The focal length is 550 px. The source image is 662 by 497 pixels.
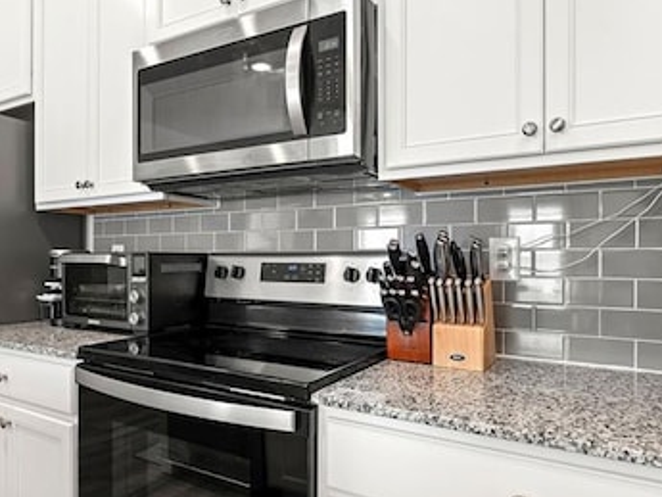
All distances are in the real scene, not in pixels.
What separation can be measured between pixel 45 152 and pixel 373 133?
4.94 ft

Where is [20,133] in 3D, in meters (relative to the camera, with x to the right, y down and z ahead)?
(-1.34, -0.49, 2.27)

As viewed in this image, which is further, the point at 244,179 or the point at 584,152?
the point at 244,179

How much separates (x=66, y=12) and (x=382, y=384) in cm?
193

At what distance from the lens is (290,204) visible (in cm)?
201

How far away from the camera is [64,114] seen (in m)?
2.16

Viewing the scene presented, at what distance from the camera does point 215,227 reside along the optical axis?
217 centimetres

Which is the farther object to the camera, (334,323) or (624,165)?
(334,323)

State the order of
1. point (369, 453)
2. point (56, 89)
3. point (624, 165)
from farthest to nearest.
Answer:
1. point (56, 89)
2. point (624, 165)
3. point (369, 453)

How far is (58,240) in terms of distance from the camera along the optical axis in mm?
2440

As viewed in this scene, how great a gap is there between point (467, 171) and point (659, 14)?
0.48m

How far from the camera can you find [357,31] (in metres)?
1.43

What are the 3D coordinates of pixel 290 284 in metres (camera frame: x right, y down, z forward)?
(-0.14, 0.13, 1.86)

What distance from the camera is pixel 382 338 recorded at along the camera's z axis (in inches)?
67.3

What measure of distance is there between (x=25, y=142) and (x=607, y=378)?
7.57 ft

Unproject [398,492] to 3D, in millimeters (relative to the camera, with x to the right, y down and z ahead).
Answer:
(129, 489, 1109)

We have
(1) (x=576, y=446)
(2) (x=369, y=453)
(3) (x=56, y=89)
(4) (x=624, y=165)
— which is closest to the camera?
(1) (x=576, y=446)

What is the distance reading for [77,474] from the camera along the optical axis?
61.0 inches

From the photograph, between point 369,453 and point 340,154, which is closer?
point 369,453

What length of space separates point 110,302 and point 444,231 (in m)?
1.22

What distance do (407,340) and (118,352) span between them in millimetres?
803

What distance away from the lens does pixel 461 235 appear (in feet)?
5.57

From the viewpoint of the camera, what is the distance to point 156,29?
1752 mm
